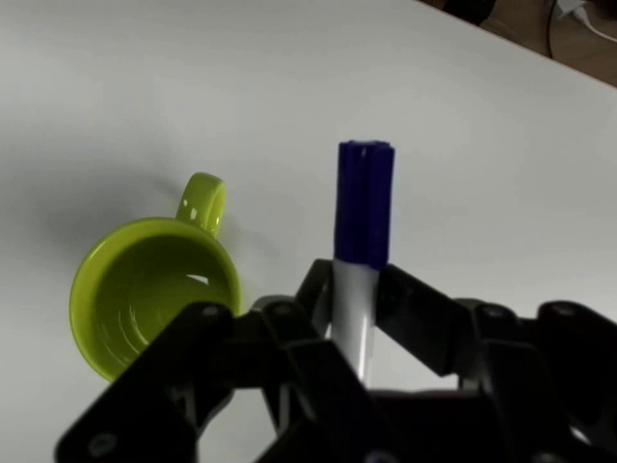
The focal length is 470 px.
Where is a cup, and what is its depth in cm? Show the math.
Position in the image: (83, 301)
Edge pixels: (69, 322), (219, 242)
Size in the image = √((219 − 69)² + (322 − 242)²) = 170 px
Actual size ≈ 8.2 cm
Depth = focal length × actual size ÷ size in the image = 470 × 8.2 ÷ 170 = 22.7 cm
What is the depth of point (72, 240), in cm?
33.1
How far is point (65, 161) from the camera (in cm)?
33.9
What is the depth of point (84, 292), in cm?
24.1
